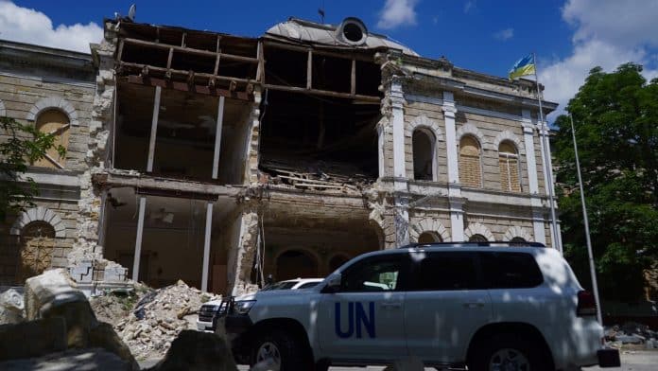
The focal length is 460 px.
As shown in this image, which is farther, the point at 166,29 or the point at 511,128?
the point at 511,128

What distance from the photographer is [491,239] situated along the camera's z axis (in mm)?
17891

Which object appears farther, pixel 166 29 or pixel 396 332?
pixel 166 29

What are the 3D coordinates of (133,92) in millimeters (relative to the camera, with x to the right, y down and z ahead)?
(-7277, -3471, 17250)

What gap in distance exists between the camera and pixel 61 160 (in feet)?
50.6

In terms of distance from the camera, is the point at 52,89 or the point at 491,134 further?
the point at 491,134

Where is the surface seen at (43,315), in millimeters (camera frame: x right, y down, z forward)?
(-4249, 1931, 6875)

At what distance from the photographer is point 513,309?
18.6 feet

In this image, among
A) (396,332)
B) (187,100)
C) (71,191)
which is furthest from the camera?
(187,100)

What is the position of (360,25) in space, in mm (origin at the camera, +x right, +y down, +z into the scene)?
(1332, -6741, 19469)

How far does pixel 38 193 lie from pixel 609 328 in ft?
67.9

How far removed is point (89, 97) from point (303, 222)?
9295 millimetres

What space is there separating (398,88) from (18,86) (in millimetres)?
13528

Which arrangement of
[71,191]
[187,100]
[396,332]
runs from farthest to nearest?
[187,100] → [71,191] → [396,332]

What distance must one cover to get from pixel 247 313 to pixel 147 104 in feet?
47.6

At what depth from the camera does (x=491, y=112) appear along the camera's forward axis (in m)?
19.8

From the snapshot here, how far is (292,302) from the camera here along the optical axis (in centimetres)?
619

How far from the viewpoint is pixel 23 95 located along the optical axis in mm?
15547

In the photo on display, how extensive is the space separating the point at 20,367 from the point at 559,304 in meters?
5.82

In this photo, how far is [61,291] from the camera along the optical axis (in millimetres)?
7484

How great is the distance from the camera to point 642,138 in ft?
61.7

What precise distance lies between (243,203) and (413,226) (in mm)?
6306

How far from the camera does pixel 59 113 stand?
15.8m
